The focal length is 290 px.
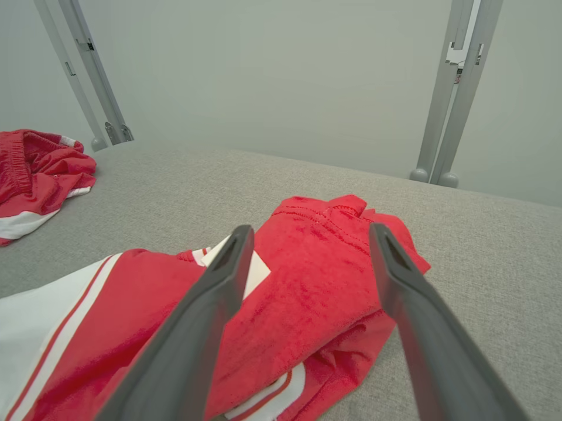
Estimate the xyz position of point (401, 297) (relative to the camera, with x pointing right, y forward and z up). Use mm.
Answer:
(33, 78, -24)

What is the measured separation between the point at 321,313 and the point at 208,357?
0.10 m

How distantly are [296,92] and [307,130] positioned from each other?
0.307ft

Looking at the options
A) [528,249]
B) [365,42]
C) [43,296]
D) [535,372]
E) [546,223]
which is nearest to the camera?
[535,372]

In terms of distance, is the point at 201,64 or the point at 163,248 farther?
the point at 201,64

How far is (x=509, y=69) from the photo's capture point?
478 millimetres

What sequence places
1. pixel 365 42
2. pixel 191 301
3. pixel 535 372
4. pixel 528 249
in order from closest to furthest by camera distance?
pixel 191 301 < pixel 535 372 < pixel 528 249 < pixel 365 42

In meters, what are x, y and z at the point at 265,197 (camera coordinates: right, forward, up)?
(-0.018, 0.367, 0.017)

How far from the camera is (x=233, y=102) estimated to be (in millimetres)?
775

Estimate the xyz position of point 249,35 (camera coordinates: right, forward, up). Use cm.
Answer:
(-7.1, 66.0, 39.9)

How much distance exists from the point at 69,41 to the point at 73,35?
25 millimetres

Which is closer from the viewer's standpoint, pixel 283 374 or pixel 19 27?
pixel 283 374

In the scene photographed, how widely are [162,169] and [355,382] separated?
0.40m

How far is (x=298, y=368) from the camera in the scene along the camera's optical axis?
0.18 metres

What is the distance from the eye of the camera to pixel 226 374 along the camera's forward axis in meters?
0.16

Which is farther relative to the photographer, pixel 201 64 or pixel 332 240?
pixel 201 64

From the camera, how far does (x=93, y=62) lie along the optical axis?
2.953 feet

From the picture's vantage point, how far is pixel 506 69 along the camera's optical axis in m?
0.48

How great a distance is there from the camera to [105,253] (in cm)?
31.1

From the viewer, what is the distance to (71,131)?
2.786ft

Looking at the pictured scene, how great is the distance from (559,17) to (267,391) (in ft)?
2.17

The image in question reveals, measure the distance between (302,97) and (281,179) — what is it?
14.23 inches

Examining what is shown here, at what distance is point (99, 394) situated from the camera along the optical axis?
0.19m
